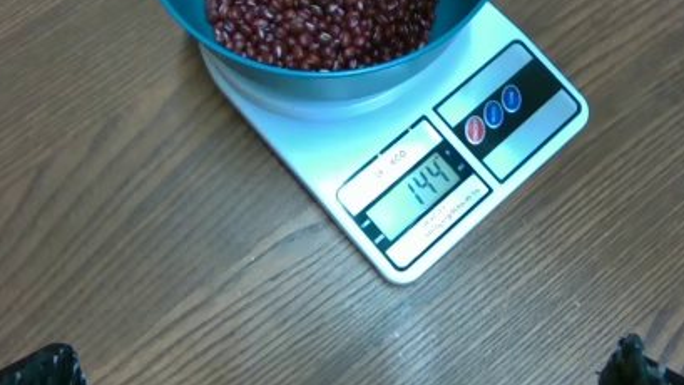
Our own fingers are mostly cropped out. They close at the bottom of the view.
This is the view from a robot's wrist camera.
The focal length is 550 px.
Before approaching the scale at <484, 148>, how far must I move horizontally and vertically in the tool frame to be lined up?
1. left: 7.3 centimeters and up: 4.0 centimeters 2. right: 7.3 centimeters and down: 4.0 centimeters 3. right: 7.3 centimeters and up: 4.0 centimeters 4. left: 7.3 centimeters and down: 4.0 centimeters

2

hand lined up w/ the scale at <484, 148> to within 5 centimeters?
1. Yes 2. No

2

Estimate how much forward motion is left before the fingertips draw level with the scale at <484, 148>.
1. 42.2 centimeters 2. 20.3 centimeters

2

